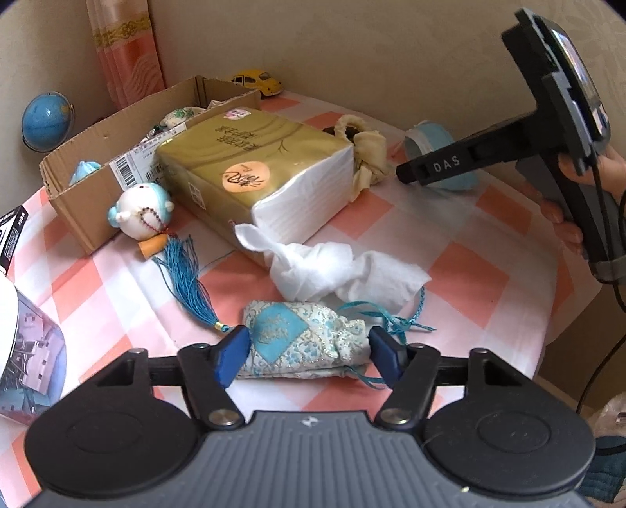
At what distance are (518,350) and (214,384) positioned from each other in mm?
184

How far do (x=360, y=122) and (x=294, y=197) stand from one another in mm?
152

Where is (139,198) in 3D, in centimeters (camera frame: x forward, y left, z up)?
(18.7, 12.7, 4.8)

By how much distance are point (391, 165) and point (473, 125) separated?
118mm

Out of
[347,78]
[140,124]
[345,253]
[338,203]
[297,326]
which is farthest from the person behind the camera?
[347,78]

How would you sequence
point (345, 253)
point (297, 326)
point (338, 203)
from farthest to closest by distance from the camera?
1. point (338, 203)
2. point (345, 253)
3. point (297, 326)

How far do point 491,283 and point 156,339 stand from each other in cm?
23.7

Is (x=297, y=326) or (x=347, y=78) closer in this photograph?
(x=297, y=326)

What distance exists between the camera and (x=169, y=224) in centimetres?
23.2

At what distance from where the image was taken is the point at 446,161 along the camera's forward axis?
159 mm

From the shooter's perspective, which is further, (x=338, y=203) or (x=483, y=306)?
(x=338, y=203)

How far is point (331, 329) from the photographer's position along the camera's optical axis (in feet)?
0.48

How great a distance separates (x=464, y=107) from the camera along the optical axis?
0.26 meters

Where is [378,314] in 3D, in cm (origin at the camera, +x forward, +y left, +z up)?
(16.2, -3.9, -3.0)

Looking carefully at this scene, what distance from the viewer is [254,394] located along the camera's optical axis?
0.483ft

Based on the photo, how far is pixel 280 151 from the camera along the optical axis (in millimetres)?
183

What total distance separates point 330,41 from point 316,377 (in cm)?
40.1

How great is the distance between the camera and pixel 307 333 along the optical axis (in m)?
0.14

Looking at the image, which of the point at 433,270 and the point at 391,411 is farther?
the point at 433,270

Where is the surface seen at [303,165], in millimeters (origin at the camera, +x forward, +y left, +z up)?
(174, 4, 60)

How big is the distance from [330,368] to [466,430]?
10.0 cm

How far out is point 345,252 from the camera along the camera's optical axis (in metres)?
0.17

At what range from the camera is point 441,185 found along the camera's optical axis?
238 millimetres
